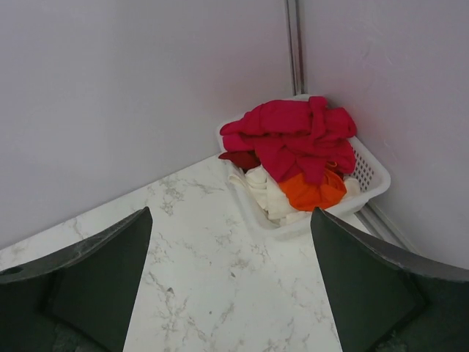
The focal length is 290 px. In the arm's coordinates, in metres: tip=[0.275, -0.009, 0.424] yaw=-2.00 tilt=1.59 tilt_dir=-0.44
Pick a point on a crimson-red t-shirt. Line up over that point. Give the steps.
Crimson-red t-shirt: pixel (293, 135)
Spot straight below the gripper: below the image
Offset right in the image ≈ 0.063 m
Offset up in the image ≈ 0.341 m
Image right, in the arm's axes = (cos(yaw), sin(yaw)) = (cos(-2.00), sin(-2.00)) = (-0.416, -0.909)
Image up, in the arm's axes = (-sin(yaw), cos(yaw)) = (0.909, -0.416)
Move = offset right · image right + offset up · image up = 0.063 · (-0.416, -0.909) + 0.341 · (0.909, -0.416) = (0.284, -0.199) m
Goal = tip + move = (0.275, -0.009) + (0.284, -0.199) = (0.559, -0.208) m
Length of the move = √(0.284² + (-0.199)²) = 0.347 m
Lined up to begin with (within 0.02 m)? 0.347 ≥ 0.02, so no
